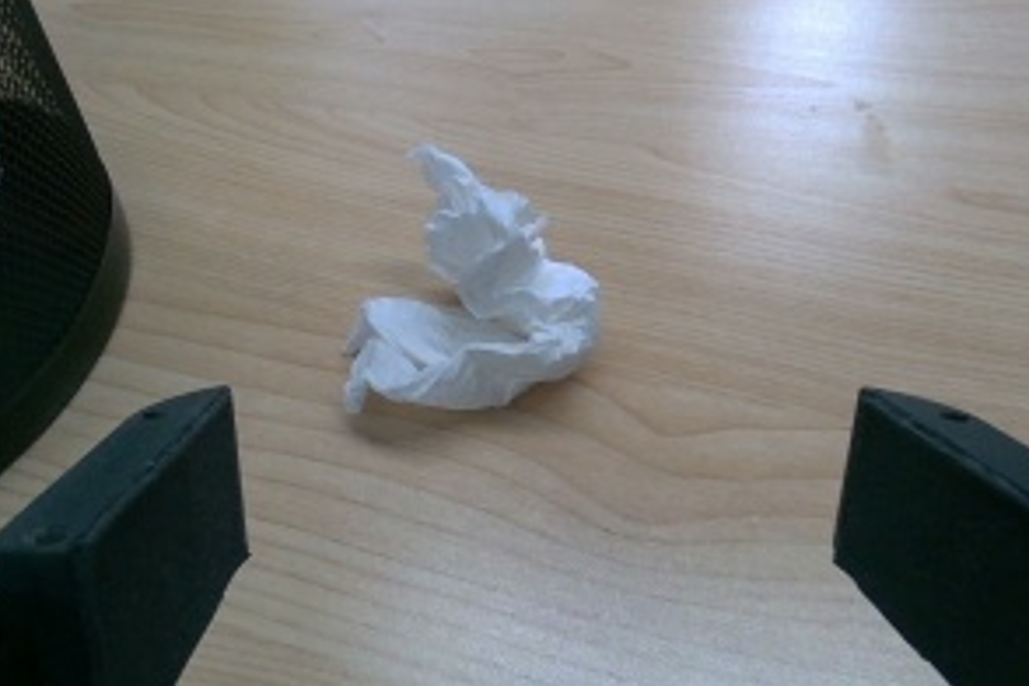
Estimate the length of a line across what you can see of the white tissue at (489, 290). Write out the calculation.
Physical size ≈ 5.2 cm
Edge pixels: (450, 407), (520, 198)
Size in pixels = √((520 - 450)² + (407 - 198)²) = 220 px
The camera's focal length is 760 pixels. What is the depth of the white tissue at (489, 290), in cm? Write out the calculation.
Depth = focal length × physical size / size in pixels = 760 × 5.2 / 220 = 18.0 cm
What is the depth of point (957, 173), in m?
0.23
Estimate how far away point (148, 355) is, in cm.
21.1
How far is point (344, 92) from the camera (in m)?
0.28
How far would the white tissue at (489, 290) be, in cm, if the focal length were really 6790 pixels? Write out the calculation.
Depth = focal length × physical size / size in pixels = 6790 × 5.2 / 220 = 160.5 cm
